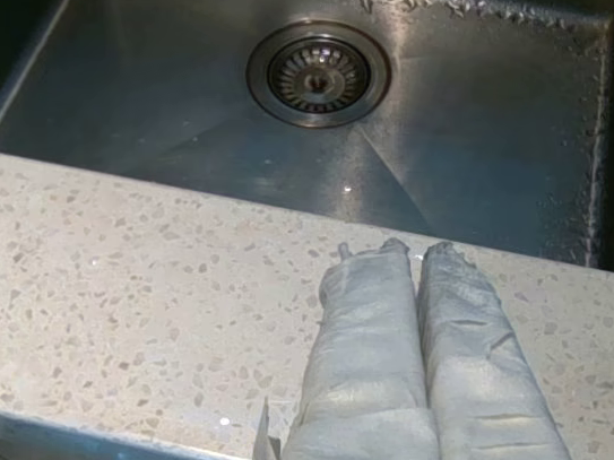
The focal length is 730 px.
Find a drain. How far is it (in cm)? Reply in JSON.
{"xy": [319, 63], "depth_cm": 60.4}
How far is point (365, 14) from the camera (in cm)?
62.9
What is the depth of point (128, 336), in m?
0.246
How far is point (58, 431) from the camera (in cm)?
23.4
